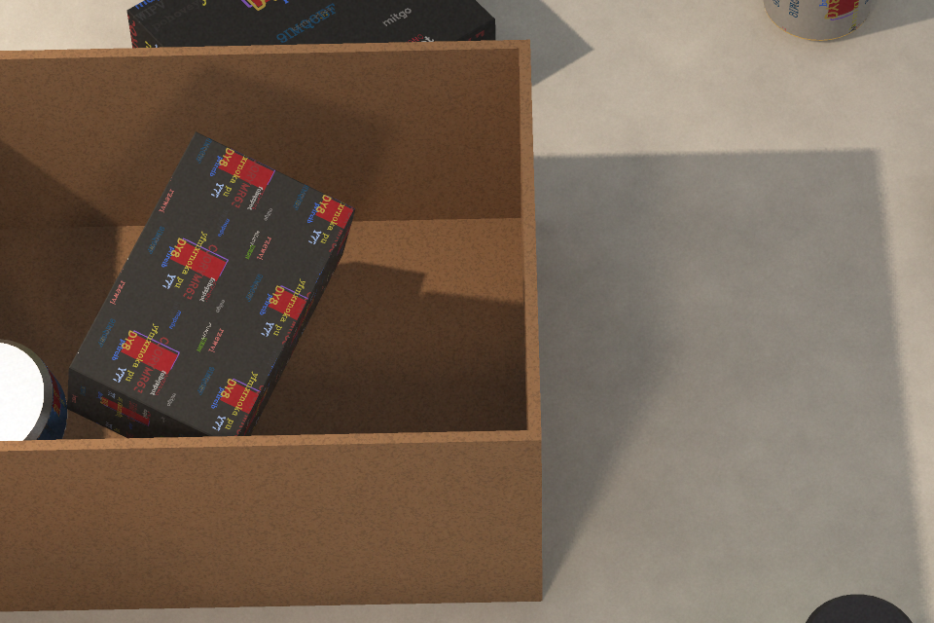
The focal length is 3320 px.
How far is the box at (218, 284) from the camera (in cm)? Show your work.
True size ≈ 17.4 cm
Edge pixels: (141, 437), (277, 171)
Size in pixels = √((277 - 141)² + (437 - 171)²) = 299 px
Depth = focal length · true size / size in pixels = 3320 · 17.4 / 299 = 193.2 cm
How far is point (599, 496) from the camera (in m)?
2.04
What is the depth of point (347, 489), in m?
1.90
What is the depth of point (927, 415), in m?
2.07
